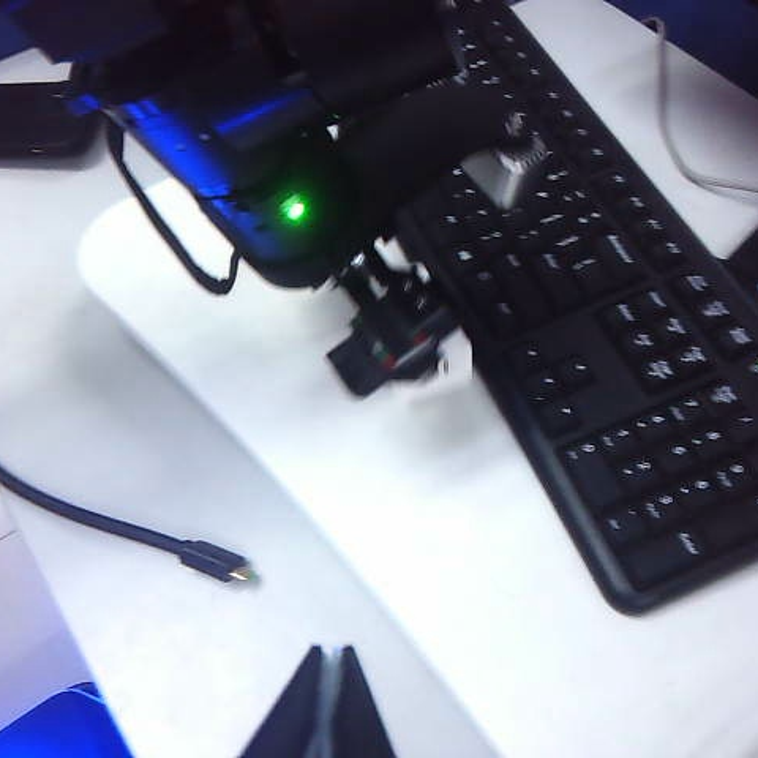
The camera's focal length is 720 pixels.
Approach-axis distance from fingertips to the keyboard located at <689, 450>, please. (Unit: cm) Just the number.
22.6
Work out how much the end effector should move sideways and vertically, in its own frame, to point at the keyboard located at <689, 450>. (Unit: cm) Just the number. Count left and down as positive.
[-14.8, 13.6]
